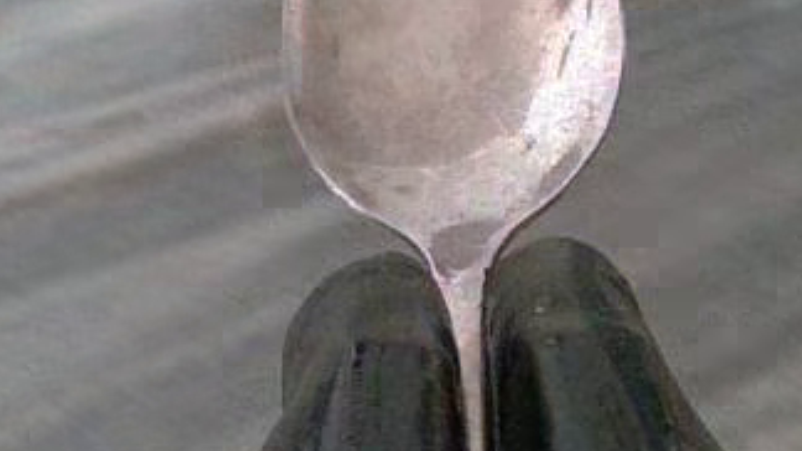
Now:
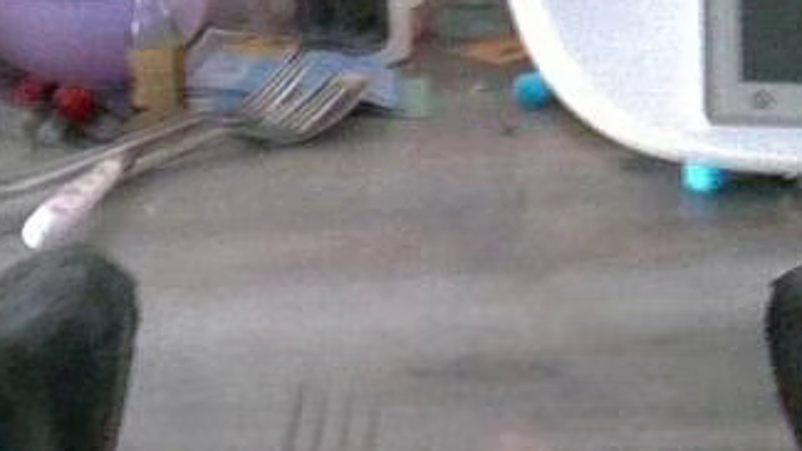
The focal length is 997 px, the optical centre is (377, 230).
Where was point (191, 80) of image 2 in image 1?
out of view
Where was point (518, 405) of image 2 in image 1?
out of view
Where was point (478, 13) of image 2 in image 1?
out of view
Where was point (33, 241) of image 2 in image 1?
out of view
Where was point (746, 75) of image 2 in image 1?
out of view
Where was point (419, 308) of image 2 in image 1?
out of view
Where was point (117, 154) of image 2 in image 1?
out of view
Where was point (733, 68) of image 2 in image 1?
out of view
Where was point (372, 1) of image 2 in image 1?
out of view
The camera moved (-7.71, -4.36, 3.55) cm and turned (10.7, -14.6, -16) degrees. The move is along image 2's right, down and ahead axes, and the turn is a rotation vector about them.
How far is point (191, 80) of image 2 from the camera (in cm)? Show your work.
Match in image 1: out of view, so can't triangulate
Depth ≈ 49.3 cm
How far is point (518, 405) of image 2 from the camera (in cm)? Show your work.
Match in image 1: out of view, so can't triangulate
Depth ≈ 26.5 cm
